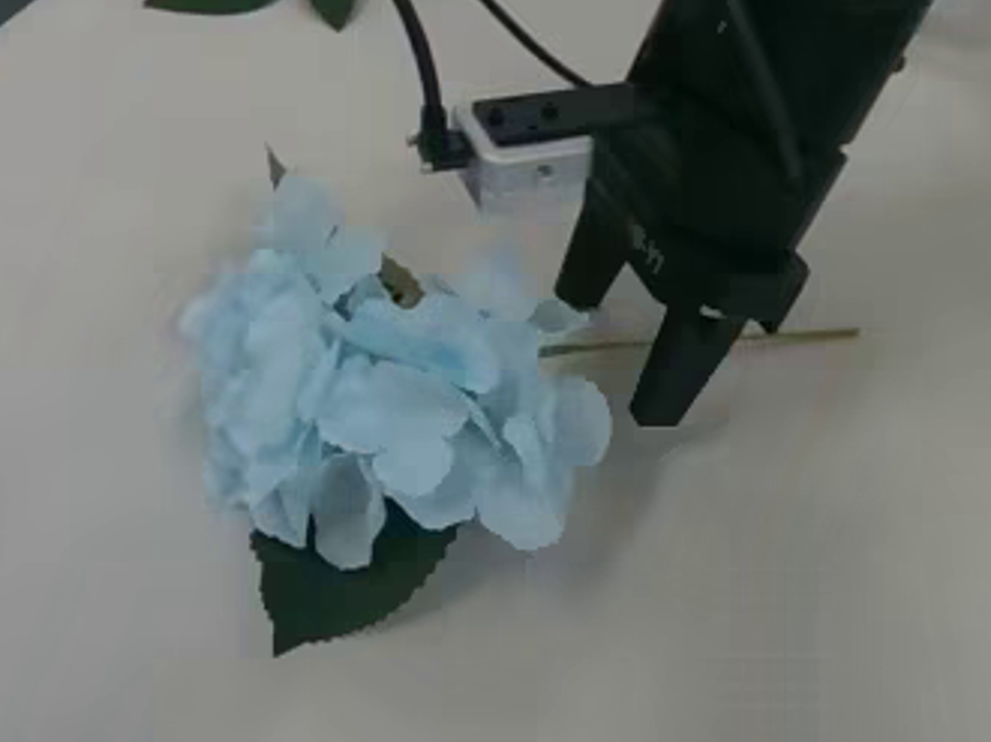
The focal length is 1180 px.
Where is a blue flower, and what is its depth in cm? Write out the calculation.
Location: (364, 401)
Endpoints: (315, 549), (440, 286)
Apparent span = √((440 − 315)² + (549 − 286)²) = 291 px
Real span ≈ 10.2 cm
Depth = focal length × real span / apparent span = 1180 × 10.2 / 291 = 41.4 cm
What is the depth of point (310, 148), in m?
0.563
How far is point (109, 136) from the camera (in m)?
0.538
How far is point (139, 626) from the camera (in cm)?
39.7
